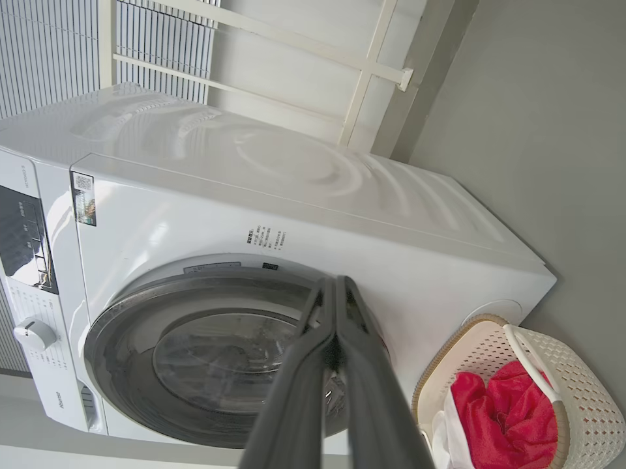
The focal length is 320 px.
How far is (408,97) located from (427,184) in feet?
1.661

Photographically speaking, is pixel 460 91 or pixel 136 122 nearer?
pixel 136 122

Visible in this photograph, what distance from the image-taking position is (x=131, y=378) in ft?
1.606

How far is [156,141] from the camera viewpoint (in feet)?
1.650

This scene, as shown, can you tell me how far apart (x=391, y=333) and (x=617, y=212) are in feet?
1.221

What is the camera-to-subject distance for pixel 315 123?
47.08 inches

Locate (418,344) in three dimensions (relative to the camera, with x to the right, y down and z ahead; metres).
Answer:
(0.179, 0.187, 0.524)

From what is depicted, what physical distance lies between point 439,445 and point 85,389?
610 millimetres

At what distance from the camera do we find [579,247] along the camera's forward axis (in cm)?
47.8

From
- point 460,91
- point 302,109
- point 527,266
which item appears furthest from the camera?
point 302,109

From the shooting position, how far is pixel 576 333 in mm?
448

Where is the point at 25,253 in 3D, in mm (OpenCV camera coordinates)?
(-377, 24, 420)

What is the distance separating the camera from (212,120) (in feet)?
2.185

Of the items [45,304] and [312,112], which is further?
[312,112]

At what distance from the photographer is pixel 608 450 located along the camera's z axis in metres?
0.320

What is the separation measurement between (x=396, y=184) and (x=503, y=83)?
36.6cm

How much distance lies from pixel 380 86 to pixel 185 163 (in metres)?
0.935

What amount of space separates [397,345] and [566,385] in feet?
0.772

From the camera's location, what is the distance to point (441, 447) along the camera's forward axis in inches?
18.66

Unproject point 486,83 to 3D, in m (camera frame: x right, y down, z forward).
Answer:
(0.432, -0.376, 0.808)

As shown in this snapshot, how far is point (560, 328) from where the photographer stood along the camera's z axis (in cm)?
47.5

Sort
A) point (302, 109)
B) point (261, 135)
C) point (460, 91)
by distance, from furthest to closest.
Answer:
point (302, 109), point (460, 91), point (261, 135)

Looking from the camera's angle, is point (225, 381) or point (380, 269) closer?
point (380, 269)
